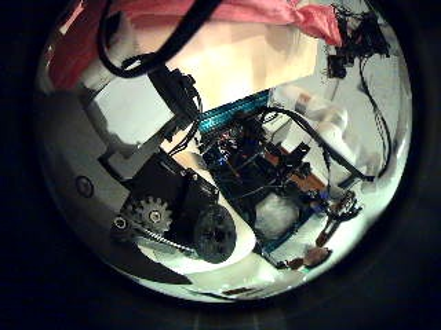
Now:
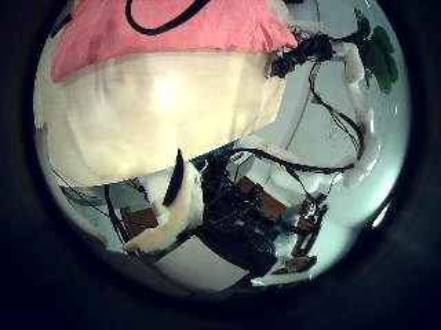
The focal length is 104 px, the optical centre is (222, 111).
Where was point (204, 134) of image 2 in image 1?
[225, 71]
